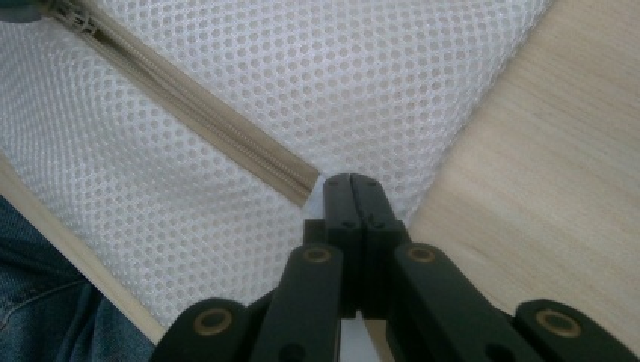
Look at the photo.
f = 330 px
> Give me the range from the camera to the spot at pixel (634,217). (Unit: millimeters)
In this image, the depth of the spot at pixel (634,217) is roughly 98 mm.
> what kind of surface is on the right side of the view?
light wood-look tabletop
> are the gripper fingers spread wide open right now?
no, they're closed together
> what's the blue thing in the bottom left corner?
denim, looks like someone's jeans
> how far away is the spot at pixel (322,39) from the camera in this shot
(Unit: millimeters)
Looking through the camera, the spot at pixel (322,39) is about 120 mm away.
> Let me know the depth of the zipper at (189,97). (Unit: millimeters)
Along the camera's viewing axis, the zipper at (189,97) is 127 mm out.
